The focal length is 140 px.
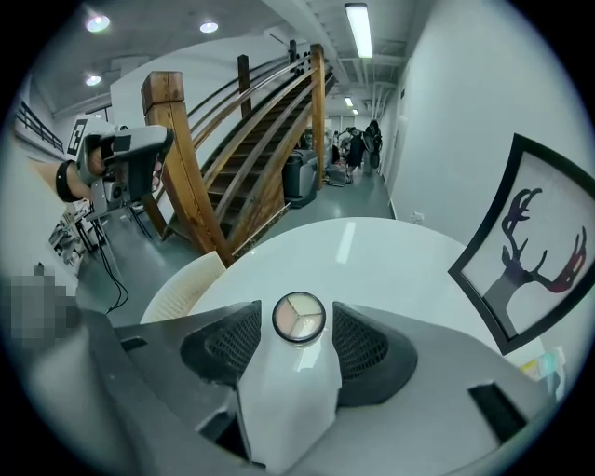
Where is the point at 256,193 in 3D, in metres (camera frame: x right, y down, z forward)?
(-0.364, -0.397, 1.189)

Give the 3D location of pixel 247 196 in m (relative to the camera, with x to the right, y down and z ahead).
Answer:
(-0.443, -0.369, 1.171)

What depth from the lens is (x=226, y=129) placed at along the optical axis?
182.5 centimetres

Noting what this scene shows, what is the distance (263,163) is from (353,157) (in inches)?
86.91

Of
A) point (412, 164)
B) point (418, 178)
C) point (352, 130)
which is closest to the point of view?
point (418, 178)

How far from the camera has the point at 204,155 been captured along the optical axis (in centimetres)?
167.9

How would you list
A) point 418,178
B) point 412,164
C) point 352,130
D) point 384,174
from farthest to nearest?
point 384,174 → point 352,130 → point 412,164 → point 418,178

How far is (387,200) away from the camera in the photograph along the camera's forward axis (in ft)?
6.656

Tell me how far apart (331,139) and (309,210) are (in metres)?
1.634

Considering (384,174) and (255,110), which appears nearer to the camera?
(255,110)

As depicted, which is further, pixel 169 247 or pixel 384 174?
pixel 384 174

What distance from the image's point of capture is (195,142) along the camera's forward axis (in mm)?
511

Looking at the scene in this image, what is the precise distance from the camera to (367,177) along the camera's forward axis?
2.968m

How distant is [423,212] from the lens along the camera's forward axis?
0.804 metres

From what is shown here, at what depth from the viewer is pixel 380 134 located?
2.592m

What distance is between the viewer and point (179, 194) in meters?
0.500

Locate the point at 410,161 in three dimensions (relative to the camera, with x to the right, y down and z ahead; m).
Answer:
(1.205, -0.812, 1.149)

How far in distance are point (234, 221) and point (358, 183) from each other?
8.293 feet

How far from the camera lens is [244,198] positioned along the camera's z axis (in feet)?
3.838

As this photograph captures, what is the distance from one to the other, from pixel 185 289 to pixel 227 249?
648 millimetres

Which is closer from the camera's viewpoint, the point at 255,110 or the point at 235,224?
the point at 235,224

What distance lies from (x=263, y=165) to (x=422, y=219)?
1470 mm

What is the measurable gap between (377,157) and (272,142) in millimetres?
2807
